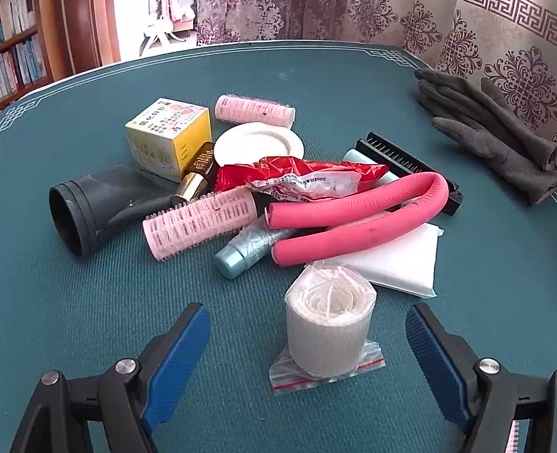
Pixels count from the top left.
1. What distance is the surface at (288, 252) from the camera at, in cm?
16.2
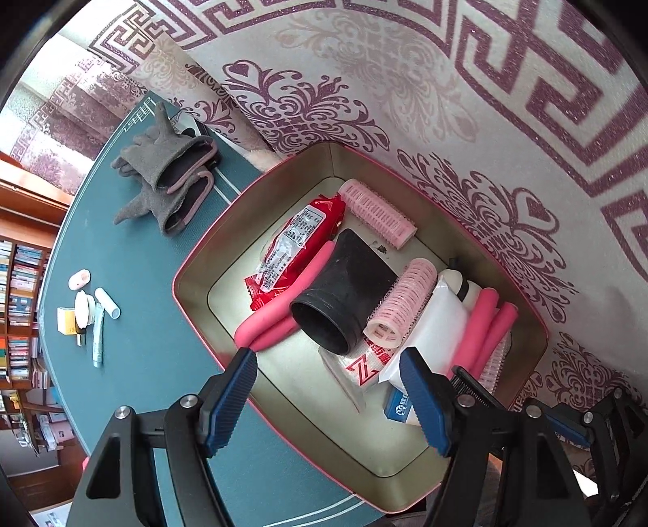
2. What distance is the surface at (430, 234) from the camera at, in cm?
19.0
